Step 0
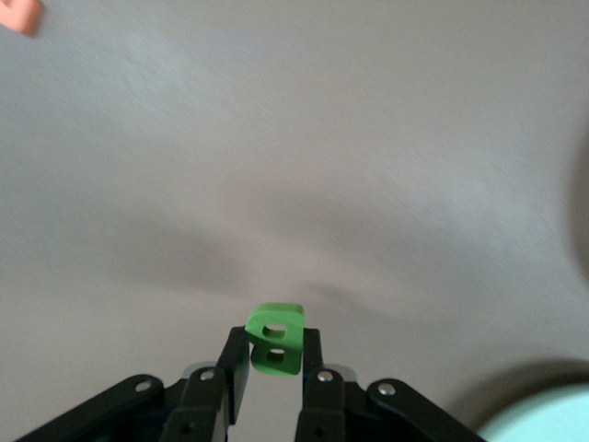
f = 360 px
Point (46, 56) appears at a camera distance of 7 inches.
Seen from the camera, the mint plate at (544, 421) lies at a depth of 9 inches.
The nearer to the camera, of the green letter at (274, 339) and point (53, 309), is the green letter at (274, 339).
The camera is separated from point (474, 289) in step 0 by 9 inches.
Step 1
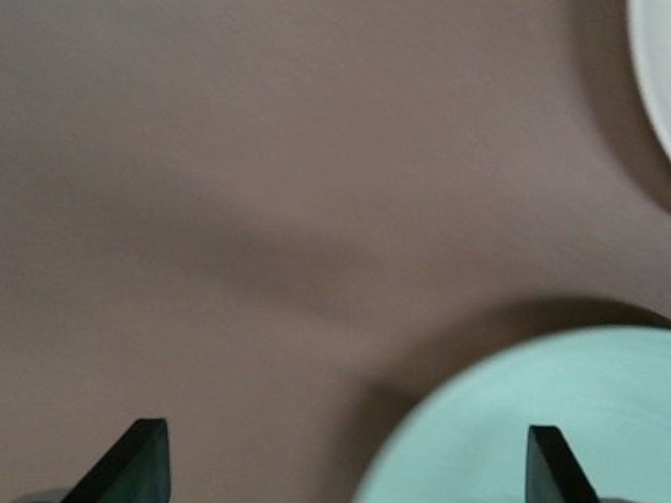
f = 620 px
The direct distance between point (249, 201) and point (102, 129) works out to 2 inches.
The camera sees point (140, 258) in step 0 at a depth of 8 inches.
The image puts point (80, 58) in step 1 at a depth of 9 inches.
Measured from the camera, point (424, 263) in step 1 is 9 inches away.
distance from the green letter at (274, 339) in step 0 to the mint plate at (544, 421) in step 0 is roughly 9 inches
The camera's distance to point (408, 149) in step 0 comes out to 8 inches.
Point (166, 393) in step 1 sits 10 inches from the camera.
